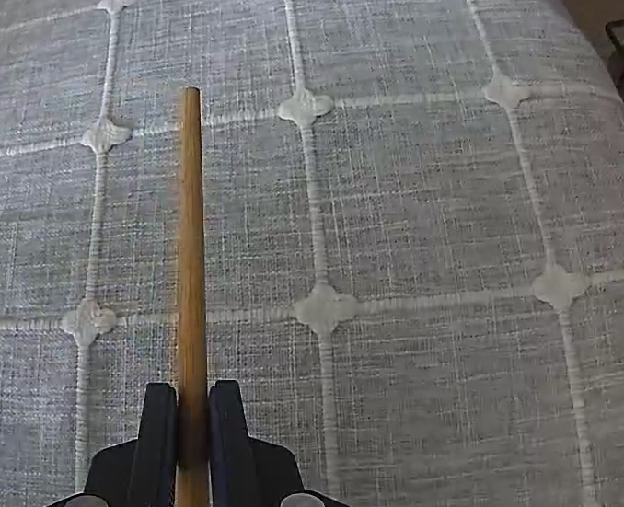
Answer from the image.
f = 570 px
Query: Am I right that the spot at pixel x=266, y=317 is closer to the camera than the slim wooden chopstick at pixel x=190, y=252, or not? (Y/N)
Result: N
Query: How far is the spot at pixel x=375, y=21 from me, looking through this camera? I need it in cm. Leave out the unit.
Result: 19.7
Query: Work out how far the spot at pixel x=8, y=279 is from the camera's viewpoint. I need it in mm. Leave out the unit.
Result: 168
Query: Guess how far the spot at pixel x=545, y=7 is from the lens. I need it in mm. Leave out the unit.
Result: 197
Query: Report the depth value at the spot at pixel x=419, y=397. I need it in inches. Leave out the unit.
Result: 5.8
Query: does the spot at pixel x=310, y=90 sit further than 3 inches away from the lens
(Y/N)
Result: Y
